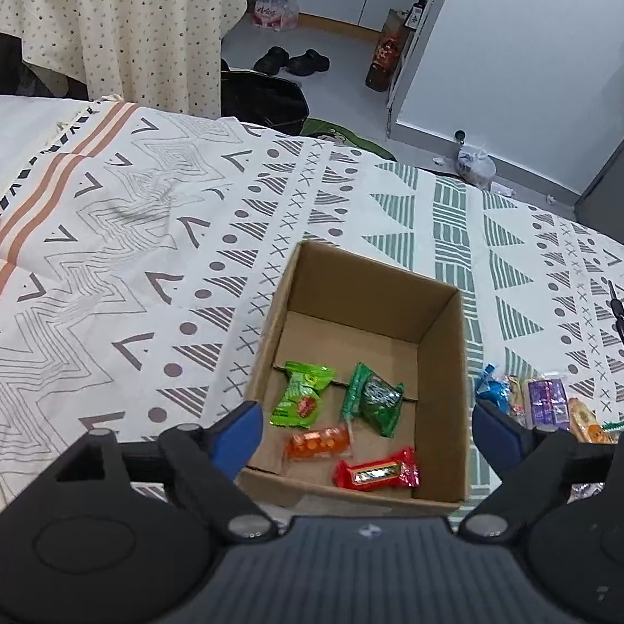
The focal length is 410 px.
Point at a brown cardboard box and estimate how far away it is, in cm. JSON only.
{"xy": [437, 328], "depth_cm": 39.6}
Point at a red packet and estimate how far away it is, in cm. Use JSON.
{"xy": [378, 474], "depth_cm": 31.4}
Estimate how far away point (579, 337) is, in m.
0.528
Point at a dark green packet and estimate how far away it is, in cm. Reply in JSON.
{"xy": [378, 397], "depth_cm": 35.5}
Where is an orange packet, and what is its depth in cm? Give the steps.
Pixel: (316, 441)
Endpoints: (283, 451), (350, 437)
Size in the image = √((350 − 283)² + (451 − 437)²) = 68 px
Physical size ≈ 5.7 cm
Distance from the camera = focal length × physical size ÷ size in the image = 410 × 5.7 ÷ 68 = 34.4 cm
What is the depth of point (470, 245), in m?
0.576
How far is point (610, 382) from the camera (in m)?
0.492
